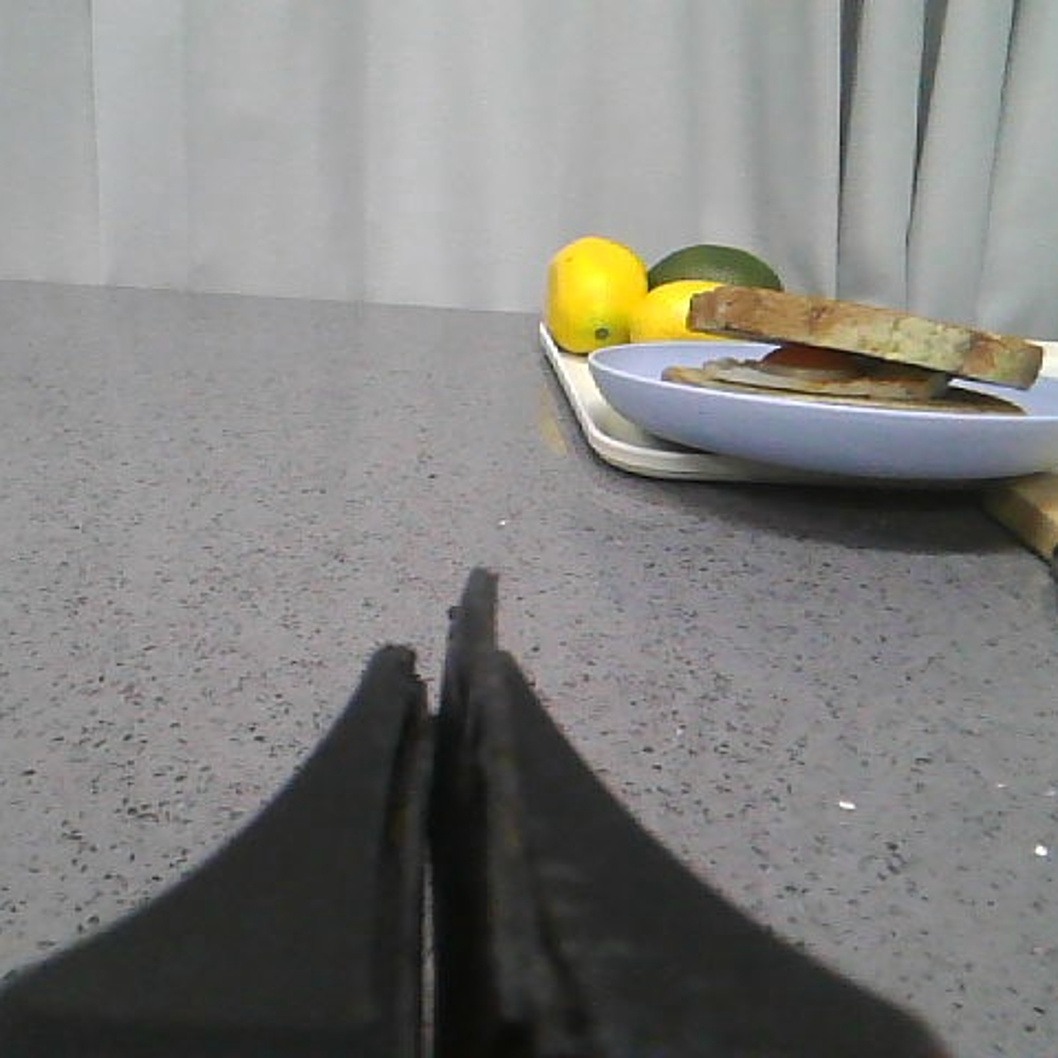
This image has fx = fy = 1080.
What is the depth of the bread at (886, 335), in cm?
42.5
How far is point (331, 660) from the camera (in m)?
0.309
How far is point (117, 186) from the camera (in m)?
0.735
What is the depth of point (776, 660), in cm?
32.5
